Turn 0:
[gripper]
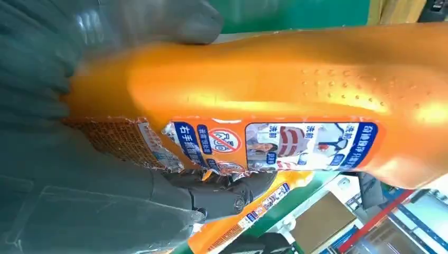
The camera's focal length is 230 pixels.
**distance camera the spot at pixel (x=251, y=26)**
22cm

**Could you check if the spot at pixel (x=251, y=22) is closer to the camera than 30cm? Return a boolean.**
true

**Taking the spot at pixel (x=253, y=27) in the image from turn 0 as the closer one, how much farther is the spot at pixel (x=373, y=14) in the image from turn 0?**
8cm

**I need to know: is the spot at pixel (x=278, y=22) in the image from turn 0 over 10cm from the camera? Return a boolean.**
true

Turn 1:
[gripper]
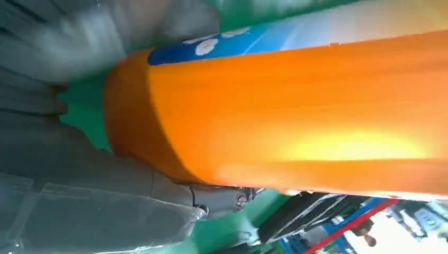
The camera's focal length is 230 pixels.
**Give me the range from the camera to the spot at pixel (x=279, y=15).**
18cm

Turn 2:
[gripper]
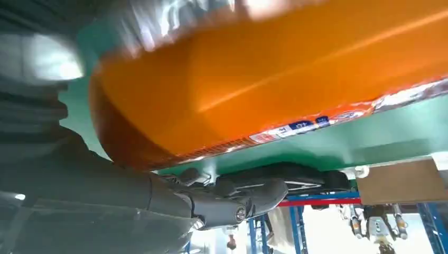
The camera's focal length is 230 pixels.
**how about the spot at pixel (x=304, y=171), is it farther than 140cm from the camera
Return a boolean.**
false

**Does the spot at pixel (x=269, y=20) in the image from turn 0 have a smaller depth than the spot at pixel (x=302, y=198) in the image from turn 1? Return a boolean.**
true

